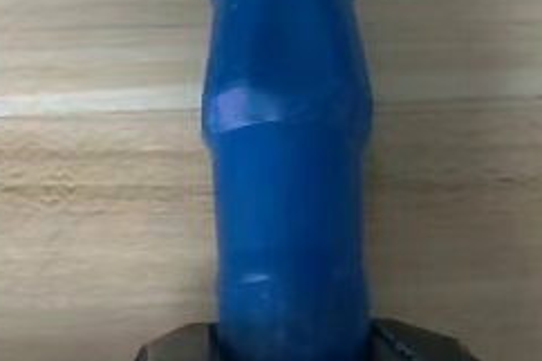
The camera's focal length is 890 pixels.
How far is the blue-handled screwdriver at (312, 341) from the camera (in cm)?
9.1
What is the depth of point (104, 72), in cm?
12.7
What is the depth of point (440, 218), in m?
0.12
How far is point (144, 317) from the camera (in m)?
0.11
